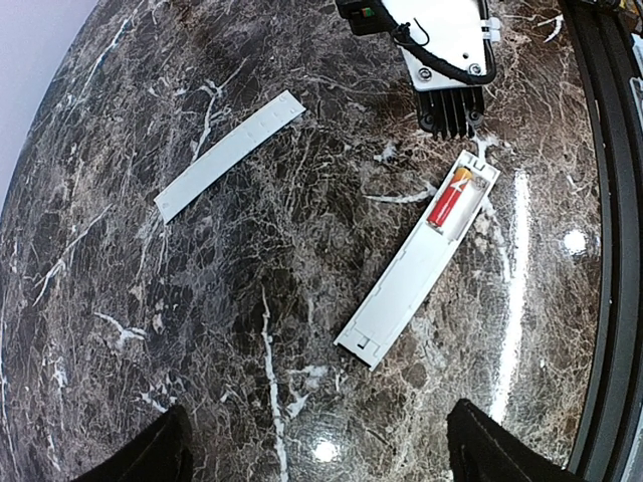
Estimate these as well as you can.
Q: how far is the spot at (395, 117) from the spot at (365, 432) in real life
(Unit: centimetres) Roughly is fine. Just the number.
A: 23
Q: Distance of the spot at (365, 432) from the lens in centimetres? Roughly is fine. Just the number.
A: 20
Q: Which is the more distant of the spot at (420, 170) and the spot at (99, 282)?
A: spot at (99, 282)
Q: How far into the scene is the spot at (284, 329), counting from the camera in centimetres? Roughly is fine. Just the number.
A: 23
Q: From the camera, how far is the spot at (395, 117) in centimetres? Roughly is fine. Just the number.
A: 25
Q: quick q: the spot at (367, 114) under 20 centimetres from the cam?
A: no
